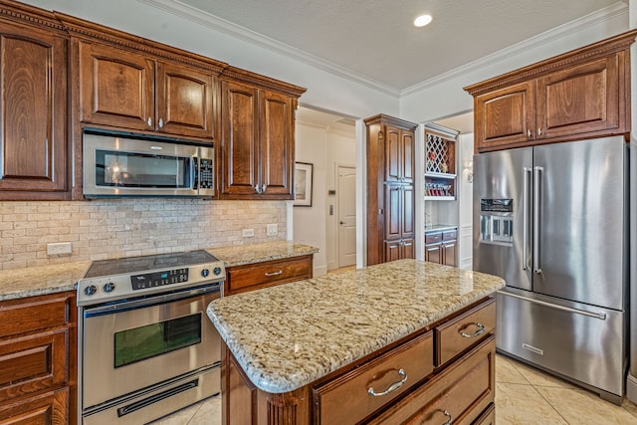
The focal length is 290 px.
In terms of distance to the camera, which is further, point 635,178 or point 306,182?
point 306,182

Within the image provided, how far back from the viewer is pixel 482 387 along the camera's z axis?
1.32 meters

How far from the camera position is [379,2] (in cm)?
232

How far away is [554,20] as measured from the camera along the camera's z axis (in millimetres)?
2553

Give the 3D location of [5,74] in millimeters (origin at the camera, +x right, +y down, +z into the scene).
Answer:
(-1754, -775, 1622)

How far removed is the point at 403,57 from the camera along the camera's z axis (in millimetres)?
3203

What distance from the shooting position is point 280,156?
268cm

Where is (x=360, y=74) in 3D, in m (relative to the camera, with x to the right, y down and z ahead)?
(0.53, -1.73, 3.63)

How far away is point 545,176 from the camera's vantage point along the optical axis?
226 centimetres

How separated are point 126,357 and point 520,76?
11.7 feet

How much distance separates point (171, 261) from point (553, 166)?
2940 mm

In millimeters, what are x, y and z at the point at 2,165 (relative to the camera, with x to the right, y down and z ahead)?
(-1772, -262, 1623)

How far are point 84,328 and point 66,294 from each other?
216mm

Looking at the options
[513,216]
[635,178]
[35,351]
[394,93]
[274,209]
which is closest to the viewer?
[35,351]

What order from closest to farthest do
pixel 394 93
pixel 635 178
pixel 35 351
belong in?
1. pixel 35 351
2. pixel 635 178
3. pixel 394 93

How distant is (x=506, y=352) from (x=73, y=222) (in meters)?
3.62

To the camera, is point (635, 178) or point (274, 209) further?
point (274, 209)

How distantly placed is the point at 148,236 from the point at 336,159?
4.09 meters

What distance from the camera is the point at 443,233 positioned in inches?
190

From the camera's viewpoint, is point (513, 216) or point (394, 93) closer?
point (513, 216)

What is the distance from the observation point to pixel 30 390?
148cm

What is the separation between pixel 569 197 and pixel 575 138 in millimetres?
456

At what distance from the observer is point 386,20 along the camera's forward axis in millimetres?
2545
